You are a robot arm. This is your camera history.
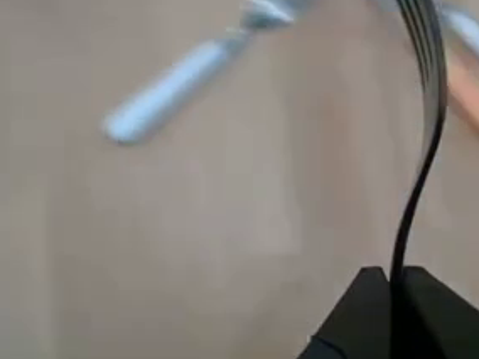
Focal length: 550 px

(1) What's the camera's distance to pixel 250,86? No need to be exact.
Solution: 347 mm
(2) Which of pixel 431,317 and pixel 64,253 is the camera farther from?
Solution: pixel 64,253
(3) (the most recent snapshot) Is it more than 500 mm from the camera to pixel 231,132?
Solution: no
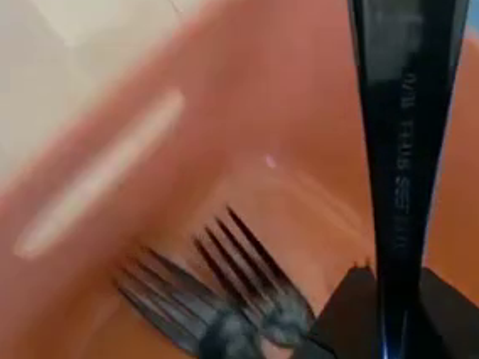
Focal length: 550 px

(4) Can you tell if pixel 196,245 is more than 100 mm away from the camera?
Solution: yes
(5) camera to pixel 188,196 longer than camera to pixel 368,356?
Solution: yes
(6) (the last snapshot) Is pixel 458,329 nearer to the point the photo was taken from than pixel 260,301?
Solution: yes
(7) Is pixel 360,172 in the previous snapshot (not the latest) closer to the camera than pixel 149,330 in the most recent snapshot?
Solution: no
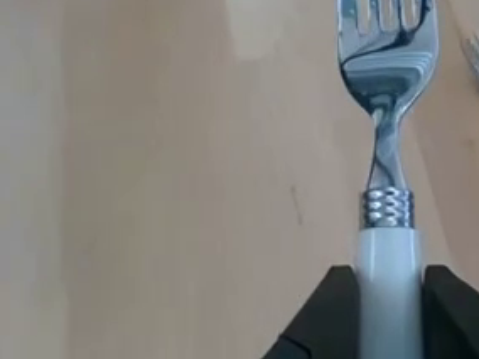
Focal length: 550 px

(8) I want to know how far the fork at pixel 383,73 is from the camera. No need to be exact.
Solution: 116 mm
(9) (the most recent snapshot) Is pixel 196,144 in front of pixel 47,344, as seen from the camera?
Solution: no
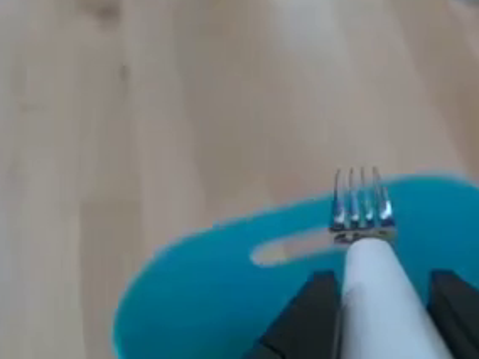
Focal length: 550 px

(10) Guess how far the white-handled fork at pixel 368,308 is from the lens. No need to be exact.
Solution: 84 mm
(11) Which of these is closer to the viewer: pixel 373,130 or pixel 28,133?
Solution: pixel 373,130
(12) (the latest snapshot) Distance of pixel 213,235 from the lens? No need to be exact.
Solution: 255 mm
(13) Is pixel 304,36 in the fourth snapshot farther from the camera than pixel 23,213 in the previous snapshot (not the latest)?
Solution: yes
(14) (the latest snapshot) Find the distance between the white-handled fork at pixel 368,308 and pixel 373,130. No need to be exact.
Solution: 326 mm
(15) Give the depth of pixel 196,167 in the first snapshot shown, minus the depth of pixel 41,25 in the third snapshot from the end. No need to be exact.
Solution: 76 mm
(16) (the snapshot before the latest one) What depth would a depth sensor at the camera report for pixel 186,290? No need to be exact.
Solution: 261 mm
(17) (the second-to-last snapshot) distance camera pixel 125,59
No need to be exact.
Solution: 320 mm
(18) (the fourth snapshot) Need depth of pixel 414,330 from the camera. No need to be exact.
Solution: 78 mm
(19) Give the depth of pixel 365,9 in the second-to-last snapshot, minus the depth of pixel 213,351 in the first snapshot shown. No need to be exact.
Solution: -189 mm
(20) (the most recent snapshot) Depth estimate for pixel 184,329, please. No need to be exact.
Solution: 272 mm
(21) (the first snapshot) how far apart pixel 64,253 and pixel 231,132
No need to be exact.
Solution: 117 mm
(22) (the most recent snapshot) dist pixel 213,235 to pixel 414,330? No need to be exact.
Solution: 180 mm
